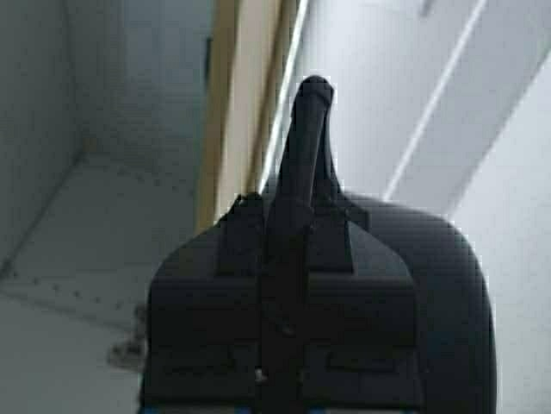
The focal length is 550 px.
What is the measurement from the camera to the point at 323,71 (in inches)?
25.23

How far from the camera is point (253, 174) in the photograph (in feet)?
2.655
